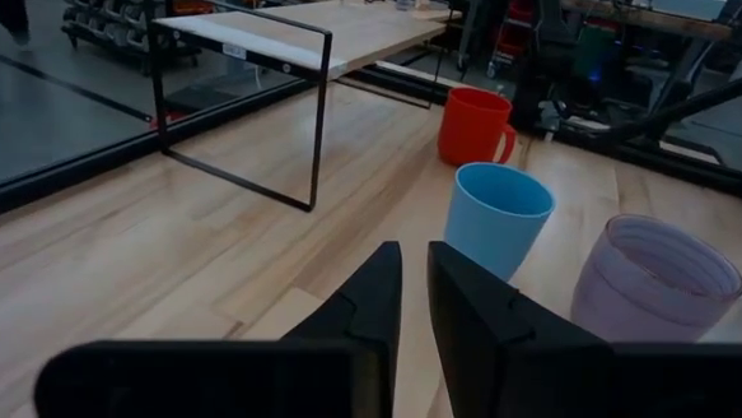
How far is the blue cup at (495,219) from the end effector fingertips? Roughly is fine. About 0.19 m.
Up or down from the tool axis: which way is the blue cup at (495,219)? Down.
